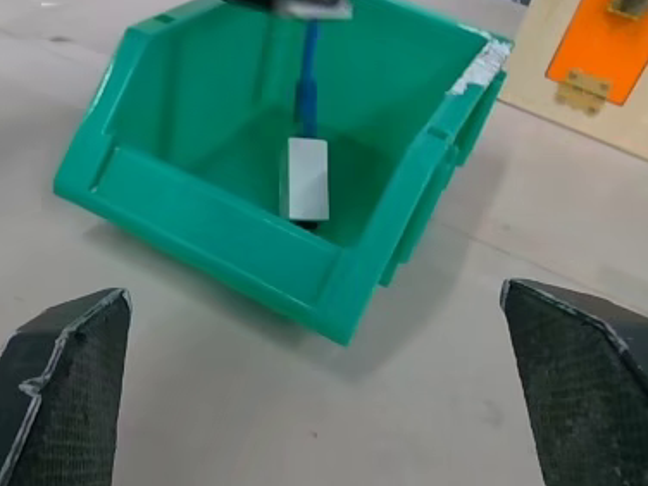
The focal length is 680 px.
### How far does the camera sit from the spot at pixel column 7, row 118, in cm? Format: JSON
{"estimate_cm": 30.6}

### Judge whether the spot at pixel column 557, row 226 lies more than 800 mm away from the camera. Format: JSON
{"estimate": false}

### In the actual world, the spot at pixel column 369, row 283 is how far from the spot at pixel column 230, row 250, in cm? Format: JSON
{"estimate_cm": 4.7}

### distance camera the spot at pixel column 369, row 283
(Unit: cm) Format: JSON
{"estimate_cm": 21.7}

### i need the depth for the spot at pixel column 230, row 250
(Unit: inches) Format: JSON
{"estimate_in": 8.9}

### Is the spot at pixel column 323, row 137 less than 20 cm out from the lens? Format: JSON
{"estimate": false}

